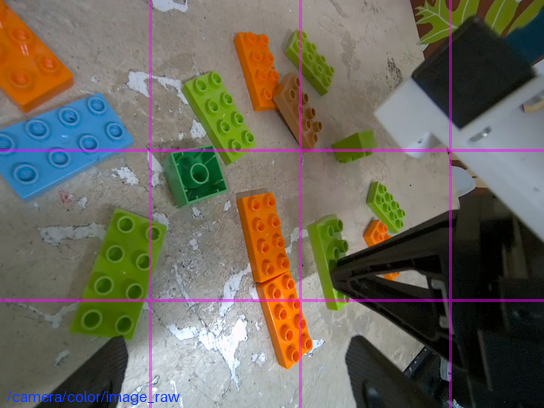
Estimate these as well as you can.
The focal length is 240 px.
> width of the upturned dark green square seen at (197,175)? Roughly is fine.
37 millimetres
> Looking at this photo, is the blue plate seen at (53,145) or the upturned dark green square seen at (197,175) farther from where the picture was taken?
The upturned dark green square lies farther out.
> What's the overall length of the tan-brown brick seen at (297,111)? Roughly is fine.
Around 66 millimetres, longest side.
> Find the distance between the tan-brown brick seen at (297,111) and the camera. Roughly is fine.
The tan-brown brick seen at (297,111) sits about 218 millimetres away.
